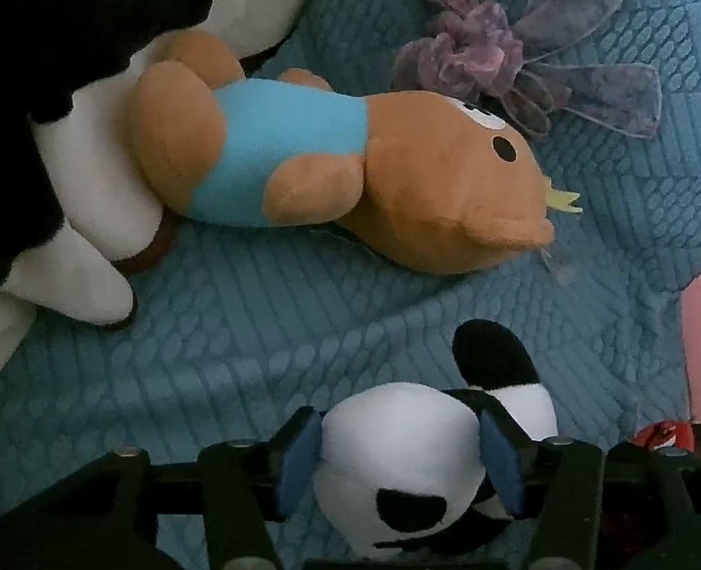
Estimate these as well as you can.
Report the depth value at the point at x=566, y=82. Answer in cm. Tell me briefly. The camera is 31 centimeters from the point at x=566, y=82.
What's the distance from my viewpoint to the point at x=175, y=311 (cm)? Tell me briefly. About 23 centimeters from the camera.
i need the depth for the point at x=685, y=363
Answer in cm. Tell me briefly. About 34 centimeters.
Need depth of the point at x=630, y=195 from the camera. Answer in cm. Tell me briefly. Roughly 35 centimeters.
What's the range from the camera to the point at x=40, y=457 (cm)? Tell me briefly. I'd estimate 18 centimeters.
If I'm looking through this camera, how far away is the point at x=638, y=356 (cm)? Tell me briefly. Roughly 32 centimeters.
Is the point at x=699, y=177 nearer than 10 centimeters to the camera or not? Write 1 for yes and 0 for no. 0
